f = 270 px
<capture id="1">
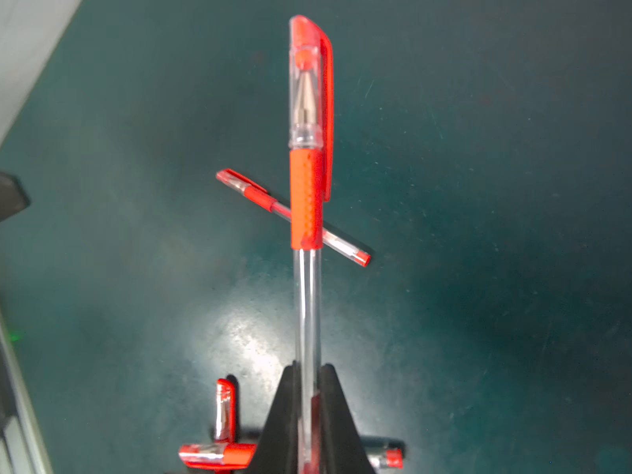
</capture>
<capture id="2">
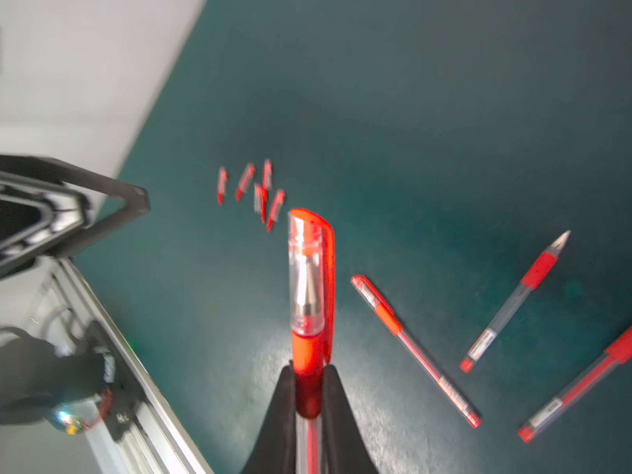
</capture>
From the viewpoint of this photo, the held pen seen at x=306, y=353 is 0.083 metres away.
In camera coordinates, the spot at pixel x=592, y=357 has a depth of 0.207 metres.
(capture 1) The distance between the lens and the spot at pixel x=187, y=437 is 0.210 metres.
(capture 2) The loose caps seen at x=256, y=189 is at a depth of 0.388 metres.
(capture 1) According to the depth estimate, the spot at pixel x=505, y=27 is 0.184 metres from the camera.
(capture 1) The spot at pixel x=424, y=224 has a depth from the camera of 0.179 metres.
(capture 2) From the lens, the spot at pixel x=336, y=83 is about 0.382 metres away.
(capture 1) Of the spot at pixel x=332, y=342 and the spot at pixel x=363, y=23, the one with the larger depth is the spot at pixel x=363, y=23.
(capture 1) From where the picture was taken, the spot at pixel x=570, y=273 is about 0.150 metres away.
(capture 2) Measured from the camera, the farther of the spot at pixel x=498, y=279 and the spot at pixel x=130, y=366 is the spot at pixel x=130, y=366.
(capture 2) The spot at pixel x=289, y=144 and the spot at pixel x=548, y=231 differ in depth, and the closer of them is the spot at pixel x=548, y=231.
